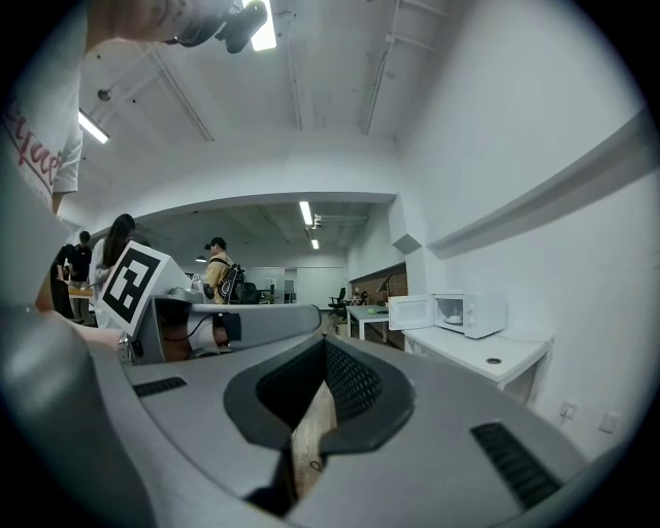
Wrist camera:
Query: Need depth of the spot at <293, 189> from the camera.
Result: Depth: 5.5 feet.
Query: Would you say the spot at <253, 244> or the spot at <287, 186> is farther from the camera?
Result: Farther: the spot at <253, 244>
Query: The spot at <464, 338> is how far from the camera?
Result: 2.2 feet, roughly.
